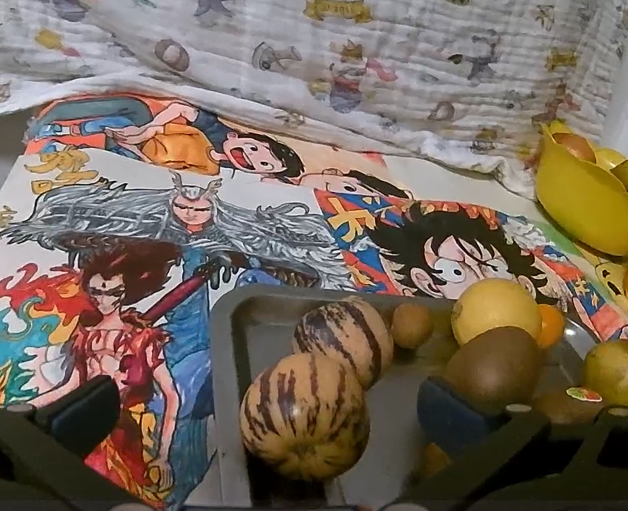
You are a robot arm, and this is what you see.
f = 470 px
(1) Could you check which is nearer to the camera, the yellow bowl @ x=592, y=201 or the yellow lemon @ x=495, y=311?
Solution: That's the yellow lemon.
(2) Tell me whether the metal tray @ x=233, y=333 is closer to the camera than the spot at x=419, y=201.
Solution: yes
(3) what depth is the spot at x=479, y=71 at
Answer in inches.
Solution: Estimated at 19.5in.
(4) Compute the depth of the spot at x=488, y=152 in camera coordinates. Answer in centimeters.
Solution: Depth: 57.8cm.
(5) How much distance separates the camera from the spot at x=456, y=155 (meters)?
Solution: I'd say 0.551m.
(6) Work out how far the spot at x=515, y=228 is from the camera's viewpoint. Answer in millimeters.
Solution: Around 483mm.
